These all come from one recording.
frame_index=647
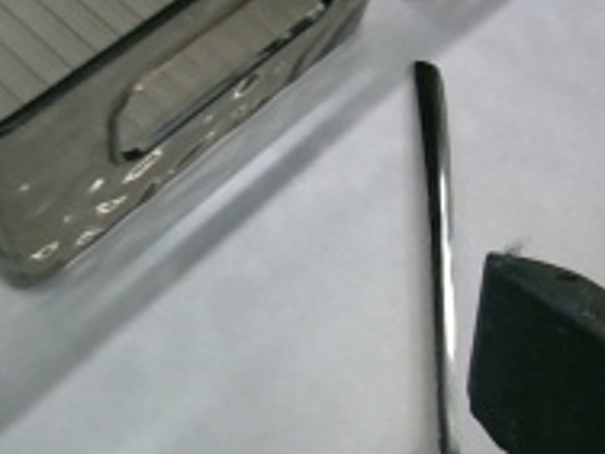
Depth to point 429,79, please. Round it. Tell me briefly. Maybe 24 cm.
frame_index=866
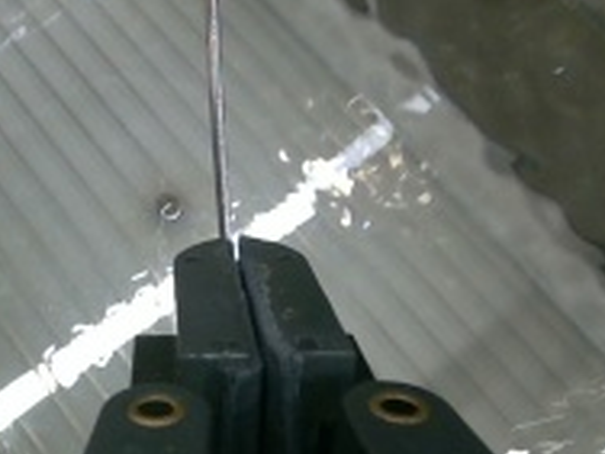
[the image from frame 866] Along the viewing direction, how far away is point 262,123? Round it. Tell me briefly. Roughly 22 cm.
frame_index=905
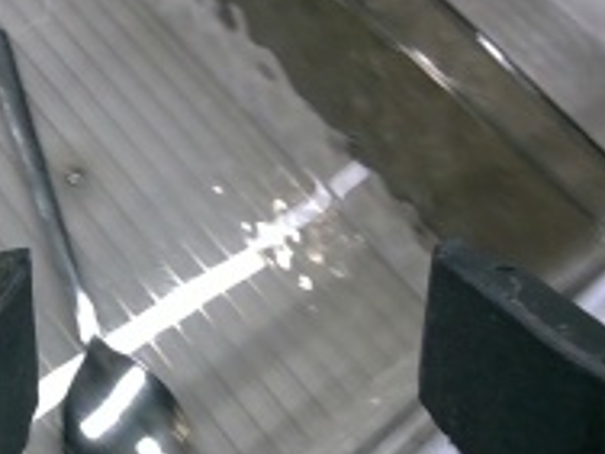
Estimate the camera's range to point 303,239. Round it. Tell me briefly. Estimated at 26 cm.
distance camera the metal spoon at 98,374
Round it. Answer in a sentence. I'd estimate 20 cm.
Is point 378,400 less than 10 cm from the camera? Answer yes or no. no
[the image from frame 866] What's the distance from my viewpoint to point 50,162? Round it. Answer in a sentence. The depth is 20 cm.
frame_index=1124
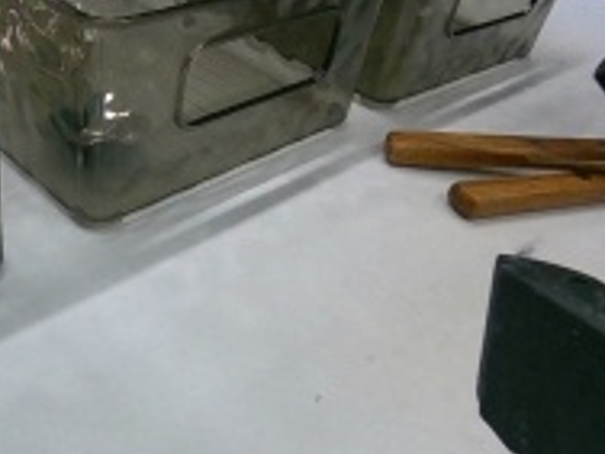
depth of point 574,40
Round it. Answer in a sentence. The depth is 48 cm.
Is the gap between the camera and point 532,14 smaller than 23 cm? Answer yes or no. no
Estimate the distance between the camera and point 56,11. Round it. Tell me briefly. About 20 cm from the camera.
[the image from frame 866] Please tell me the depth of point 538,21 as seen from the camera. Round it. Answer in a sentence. The camera is 18 cm from point 538,21.
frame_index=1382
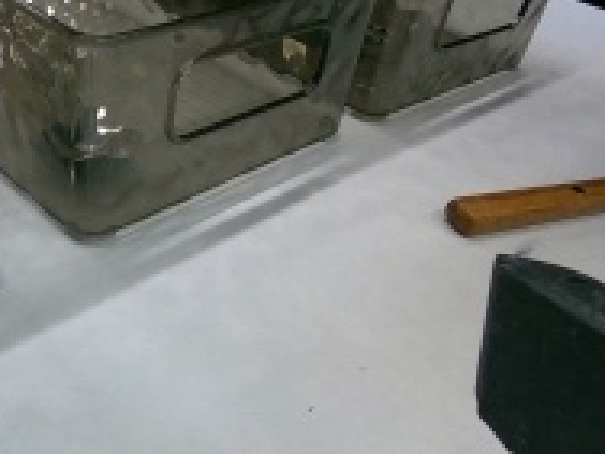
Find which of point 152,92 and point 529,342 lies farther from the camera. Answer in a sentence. Point 152,92 sits farther back.
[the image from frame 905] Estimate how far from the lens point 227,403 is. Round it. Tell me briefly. About 22 cm from the camera.
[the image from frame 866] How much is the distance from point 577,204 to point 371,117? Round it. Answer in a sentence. They're about 6 cm apart.
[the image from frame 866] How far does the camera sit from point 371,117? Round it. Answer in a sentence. I'd estimate 23 cm.
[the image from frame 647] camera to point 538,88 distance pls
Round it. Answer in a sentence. I'd say 25 cm.
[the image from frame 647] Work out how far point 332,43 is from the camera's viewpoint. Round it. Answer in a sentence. That's 24 cm.
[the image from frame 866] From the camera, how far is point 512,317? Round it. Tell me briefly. 21 cm.
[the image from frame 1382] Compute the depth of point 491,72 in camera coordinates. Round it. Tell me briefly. Looks like 42 cm.
